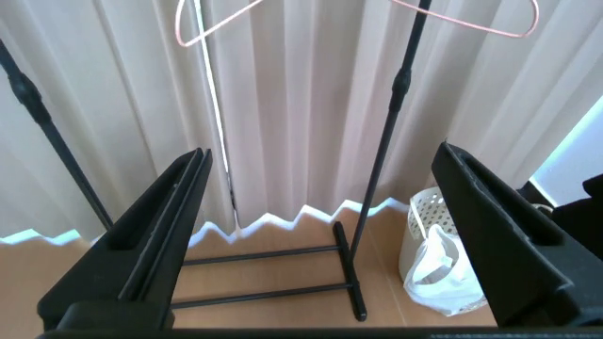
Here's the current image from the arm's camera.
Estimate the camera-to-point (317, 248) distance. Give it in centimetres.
129.1 cm.
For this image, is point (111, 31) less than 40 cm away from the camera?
No.
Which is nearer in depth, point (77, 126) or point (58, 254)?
Point (77, 126).
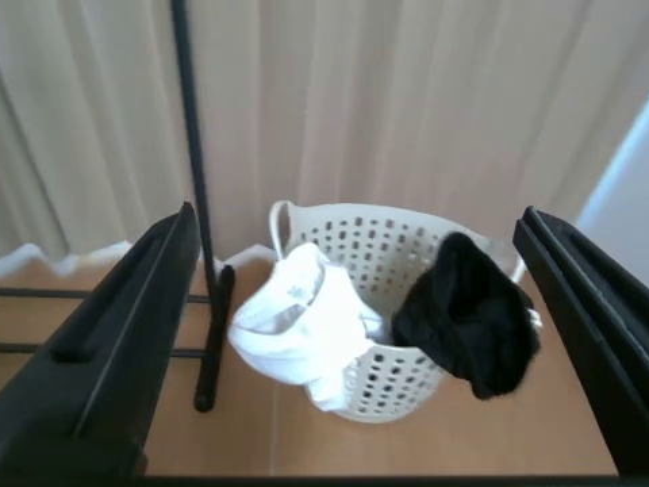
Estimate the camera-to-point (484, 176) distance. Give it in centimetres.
114.4 cm.
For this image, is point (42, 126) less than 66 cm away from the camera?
No.
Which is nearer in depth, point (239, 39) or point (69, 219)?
Point (239, 39).
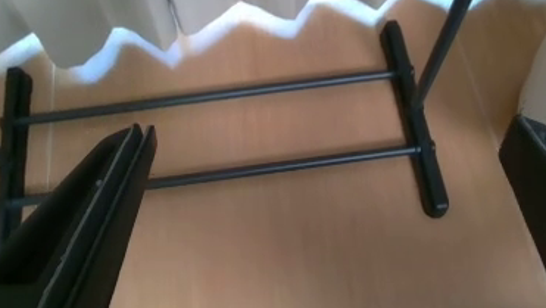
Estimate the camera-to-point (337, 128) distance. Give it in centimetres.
92.7 cm.
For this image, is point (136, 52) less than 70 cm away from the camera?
No.
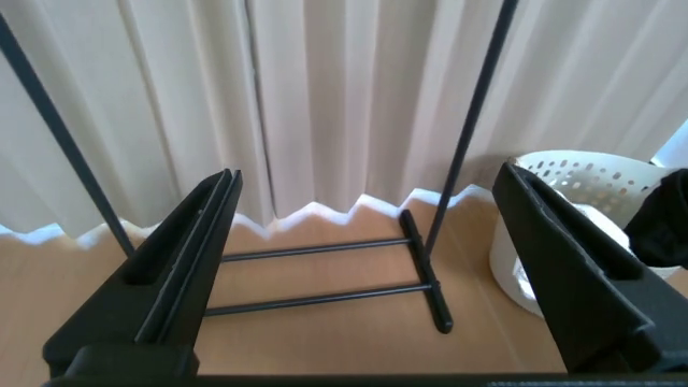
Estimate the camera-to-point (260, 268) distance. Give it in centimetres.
104.7 cm.
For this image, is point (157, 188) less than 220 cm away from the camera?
Yes.
